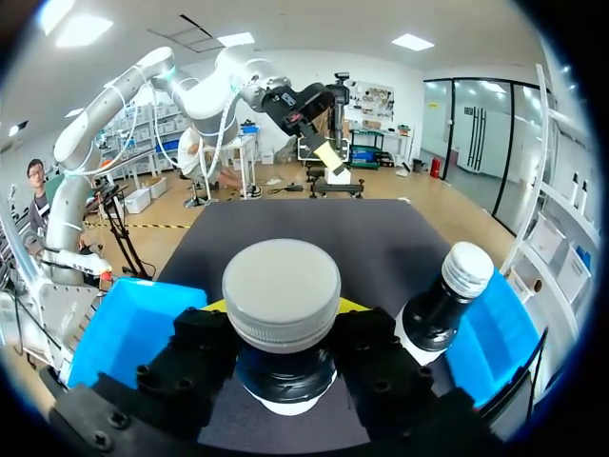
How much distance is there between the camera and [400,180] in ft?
10.092

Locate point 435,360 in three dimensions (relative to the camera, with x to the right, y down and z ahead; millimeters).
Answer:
(205, 199, 182)

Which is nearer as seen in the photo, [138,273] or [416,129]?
[138,273]

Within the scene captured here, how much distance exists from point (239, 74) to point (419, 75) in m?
5.058

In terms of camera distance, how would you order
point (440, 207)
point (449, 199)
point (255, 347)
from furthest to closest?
point (449, 199)
point (440, 207)
point (255, 347)

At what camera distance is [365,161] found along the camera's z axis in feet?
11.983

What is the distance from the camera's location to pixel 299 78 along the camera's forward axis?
3260mm

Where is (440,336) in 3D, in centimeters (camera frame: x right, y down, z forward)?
(11.4, 8.8, 10.5)

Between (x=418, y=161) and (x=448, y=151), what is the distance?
751 mm

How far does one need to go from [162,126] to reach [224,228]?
15.158 ft

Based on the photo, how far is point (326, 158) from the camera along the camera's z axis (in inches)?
10.78

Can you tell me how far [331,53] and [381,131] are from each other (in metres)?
1.960

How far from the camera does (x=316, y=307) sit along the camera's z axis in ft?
0.212

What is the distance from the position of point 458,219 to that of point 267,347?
2877 mm

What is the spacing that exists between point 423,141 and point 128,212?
590.3cm

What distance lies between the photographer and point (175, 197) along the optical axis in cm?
254.4

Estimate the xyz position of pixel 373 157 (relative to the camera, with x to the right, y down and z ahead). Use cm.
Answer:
(162.2, -130.5, 368.2)

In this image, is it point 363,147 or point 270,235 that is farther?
point 363,147

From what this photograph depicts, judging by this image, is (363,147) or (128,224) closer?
(128,224)

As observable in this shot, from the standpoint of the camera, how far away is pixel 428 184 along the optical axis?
2995 millimetres

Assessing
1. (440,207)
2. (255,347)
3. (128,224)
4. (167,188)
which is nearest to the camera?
(255,347)

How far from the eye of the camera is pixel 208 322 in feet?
0.241

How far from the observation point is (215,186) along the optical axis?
2.671m
